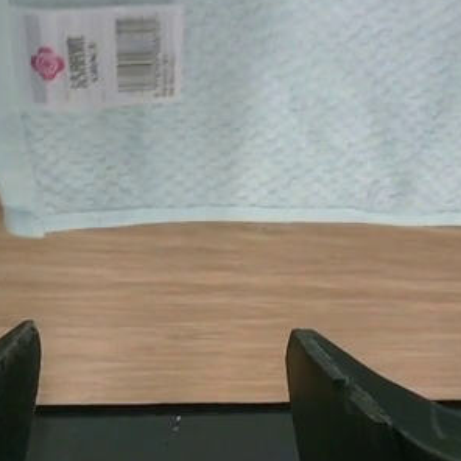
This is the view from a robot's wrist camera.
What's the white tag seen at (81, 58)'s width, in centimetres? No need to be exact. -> I'd say 3 cm.
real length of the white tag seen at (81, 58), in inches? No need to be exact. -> Best guess, 2 in.
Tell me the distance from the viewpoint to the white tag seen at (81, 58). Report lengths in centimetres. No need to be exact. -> Roughly 18 cm.
